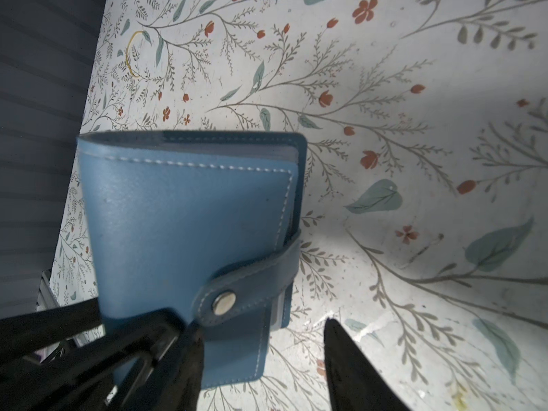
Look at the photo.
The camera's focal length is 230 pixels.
Input: Is point 64,60 set back farther from the camera than point 244,66? Write 1 for yes and 0 for no.
Output: 1
Input: Which lies at the greater depth: point 198,270 or point 68,100?
Output: Point 68,100.
Input: how far away is point 204,299 from the camera in this shot
Output: 0.086 m.
Input: What depth does the camera see point 429,275 at?
Output: 0.136 m.
